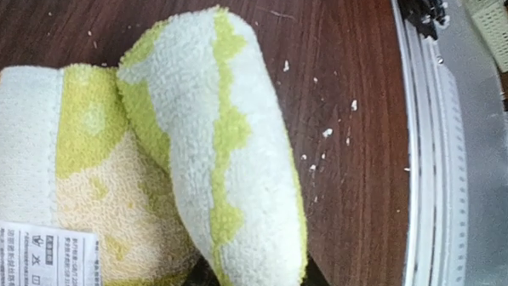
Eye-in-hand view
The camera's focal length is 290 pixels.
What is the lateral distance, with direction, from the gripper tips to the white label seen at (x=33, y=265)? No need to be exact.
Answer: 6cm left
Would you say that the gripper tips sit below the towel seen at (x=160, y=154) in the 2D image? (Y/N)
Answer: Y
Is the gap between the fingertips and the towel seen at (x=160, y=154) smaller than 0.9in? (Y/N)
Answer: N
